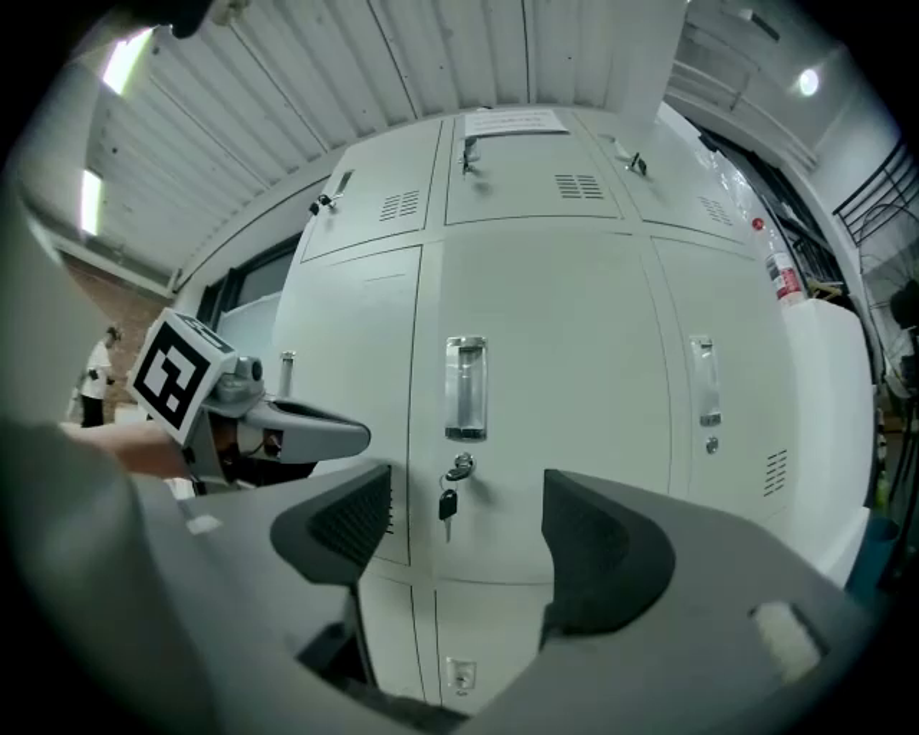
The handle at pixel (464, 386), length end to end?
Answer:
Judging from the image, the handle at pixel (464, 386) is about 0.111 m long.
depth from camera for the key at pixel (448, 503)
Answer:
From the lens, the key at pixel (448, 503) is about 0.168 m away.
Planning a pinch grasp on the handle at pixel (464, 386): how wide is it?
Answer:
The breadth of the handle at pixel (464, 386) is about 0.043 m.
